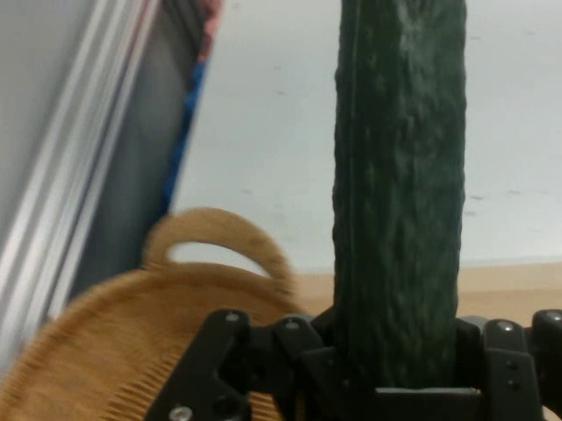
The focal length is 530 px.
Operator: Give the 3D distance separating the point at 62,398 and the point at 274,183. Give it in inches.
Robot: ~9.7 inches
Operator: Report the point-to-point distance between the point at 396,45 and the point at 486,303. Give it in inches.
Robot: ~12.8 inches
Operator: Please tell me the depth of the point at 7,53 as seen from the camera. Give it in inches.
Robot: ~22.9 inches
